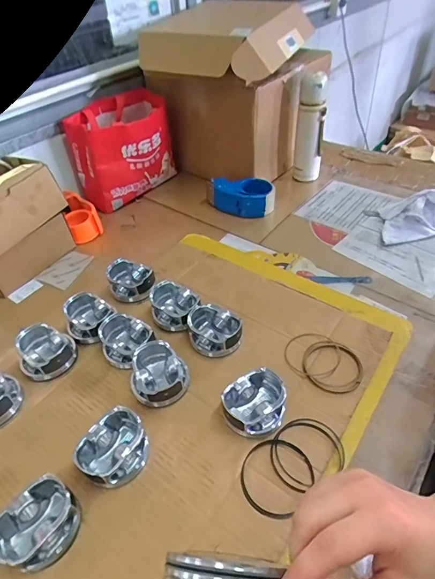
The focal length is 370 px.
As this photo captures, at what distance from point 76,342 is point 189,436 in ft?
0.85

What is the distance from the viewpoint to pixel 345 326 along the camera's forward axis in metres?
0.63

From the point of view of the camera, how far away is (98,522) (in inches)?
17.14

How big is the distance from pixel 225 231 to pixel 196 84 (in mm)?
326

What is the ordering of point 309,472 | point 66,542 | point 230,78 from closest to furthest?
point 66,542 < point 309,472 < point 230,78

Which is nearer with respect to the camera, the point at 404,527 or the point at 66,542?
the point at 404,527

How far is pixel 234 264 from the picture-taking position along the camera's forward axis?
754mm

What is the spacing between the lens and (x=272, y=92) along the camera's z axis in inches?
31.31

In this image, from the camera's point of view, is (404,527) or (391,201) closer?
(404,527)

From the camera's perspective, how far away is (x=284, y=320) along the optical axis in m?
0.64

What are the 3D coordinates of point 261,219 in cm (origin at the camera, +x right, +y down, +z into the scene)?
(10.1, -15.9, 85.2)

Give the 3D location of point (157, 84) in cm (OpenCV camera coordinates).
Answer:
(-14.1, -48.1, 87.5)

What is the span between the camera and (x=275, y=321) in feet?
2.11

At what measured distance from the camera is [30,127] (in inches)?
30.49

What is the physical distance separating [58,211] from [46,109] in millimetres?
227

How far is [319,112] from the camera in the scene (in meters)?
0.81

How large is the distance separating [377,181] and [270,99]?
1.133ft

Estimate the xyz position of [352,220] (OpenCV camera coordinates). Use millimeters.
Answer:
(300, -154, 827)

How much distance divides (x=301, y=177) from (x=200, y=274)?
41.7 centimetres

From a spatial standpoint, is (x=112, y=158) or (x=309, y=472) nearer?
(x=309, y=472)

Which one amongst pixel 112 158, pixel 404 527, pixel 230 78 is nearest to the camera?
pixel 404 527

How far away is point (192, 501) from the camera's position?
44.9 cm

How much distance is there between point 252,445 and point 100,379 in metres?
0.25
